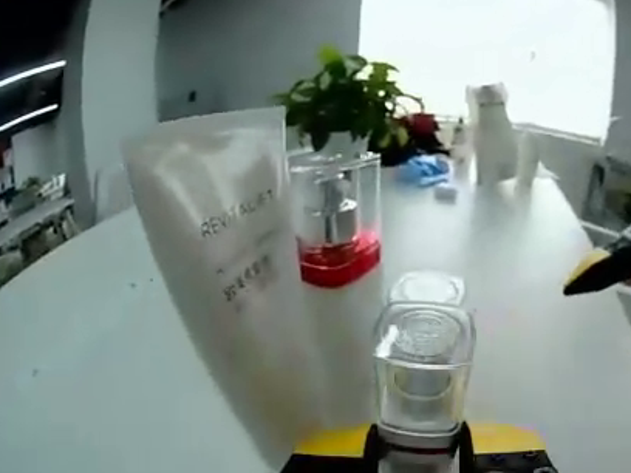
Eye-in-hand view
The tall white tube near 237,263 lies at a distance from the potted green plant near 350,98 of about 81.5 cm.
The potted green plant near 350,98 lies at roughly 80.6 cm from the camera.
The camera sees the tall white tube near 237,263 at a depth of 8.6 cm.
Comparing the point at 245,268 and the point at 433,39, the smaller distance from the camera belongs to the point at 245,268.
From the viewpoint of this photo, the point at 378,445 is 9.0 cm away.
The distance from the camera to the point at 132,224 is 72.9 cm.
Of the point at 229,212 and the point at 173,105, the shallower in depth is the point at 229,212.
